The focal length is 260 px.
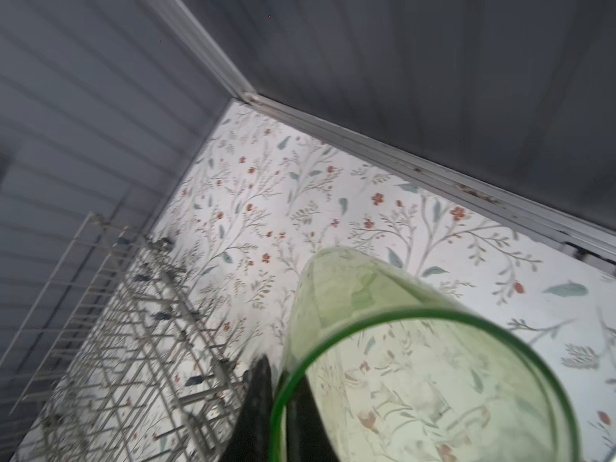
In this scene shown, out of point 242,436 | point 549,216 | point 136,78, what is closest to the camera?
point 242,436

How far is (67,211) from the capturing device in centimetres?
47.6

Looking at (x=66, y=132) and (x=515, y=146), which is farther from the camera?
(x=66, y=132)

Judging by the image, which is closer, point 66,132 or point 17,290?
point 66,132

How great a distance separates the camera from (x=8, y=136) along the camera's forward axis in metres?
0.370

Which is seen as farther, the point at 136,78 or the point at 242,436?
the point at 136,78

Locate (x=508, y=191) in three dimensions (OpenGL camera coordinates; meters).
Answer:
(0.246, 0.047, -0.348)

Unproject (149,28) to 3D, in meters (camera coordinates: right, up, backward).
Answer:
(-0.291, 0.347, -0.441)

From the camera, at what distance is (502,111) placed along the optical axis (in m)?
0.247

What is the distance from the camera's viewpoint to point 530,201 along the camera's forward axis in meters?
0.335

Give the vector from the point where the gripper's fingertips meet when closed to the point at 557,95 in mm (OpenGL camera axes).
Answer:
(191, 142, -113)

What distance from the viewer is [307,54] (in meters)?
0.349

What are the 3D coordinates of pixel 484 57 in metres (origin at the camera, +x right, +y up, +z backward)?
(0.137, 0.126, -0.215)

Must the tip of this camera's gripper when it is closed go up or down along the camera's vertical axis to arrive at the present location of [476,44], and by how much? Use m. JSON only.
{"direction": "up", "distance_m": 0.182}

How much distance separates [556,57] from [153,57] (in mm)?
577

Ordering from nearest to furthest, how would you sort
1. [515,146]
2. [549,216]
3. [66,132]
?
[515,146] < [549,216] < [66,132]

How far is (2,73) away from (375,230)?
59.2cm

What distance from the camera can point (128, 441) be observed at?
1.486ft

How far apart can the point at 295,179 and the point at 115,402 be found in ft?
1.819

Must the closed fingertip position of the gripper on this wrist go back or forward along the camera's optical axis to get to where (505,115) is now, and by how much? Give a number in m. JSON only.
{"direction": "forward", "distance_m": 0.153}

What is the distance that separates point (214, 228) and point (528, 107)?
47.1 cm

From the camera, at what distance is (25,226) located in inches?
17.21

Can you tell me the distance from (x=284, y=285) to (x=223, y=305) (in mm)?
128

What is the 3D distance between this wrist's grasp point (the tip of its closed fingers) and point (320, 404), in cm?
5.0

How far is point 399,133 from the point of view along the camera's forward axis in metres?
0.380

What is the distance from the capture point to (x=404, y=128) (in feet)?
1.190

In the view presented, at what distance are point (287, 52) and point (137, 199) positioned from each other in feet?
1.474
